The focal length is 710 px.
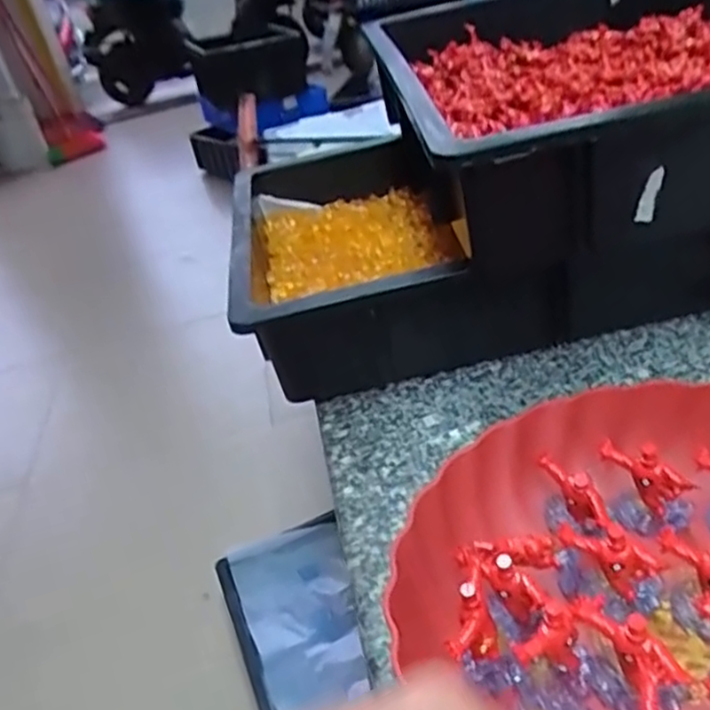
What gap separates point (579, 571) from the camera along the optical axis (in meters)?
0.359

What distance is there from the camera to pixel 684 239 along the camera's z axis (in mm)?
455

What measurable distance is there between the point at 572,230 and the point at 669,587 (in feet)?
0.701

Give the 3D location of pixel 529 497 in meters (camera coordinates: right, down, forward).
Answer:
(0.099, 0.081, 0.404)

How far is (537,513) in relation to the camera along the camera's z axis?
15.89 inches

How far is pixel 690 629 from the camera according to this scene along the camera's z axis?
32.9 centimetres

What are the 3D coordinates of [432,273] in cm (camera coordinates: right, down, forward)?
(5.2, -5.4, 47.4)

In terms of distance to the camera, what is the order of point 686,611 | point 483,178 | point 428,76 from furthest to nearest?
point 428,76
point 483,178
point 686,611

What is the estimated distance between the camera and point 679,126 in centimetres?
39.7

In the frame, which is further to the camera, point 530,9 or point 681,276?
point 530,9

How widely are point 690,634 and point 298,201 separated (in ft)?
1.756

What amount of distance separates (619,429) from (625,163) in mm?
151

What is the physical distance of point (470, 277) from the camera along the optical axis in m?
0.478

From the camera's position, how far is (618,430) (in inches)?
15.99

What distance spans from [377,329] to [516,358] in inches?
4.38

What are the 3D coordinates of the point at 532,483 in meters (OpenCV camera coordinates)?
(0.100, 0.073, 0.404)

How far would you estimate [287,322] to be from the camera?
0.473 metres

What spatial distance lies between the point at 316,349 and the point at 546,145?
202 millimetres

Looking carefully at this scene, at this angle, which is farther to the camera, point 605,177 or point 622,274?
point 622,274

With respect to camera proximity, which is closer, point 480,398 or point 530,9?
point 480,398

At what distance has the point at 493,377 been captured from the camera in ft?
1.710

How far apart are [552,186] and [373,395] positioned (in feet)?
0.660

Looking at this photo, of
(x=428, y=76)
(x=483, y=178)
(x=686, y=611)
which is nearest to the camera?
(x=686, y=611)
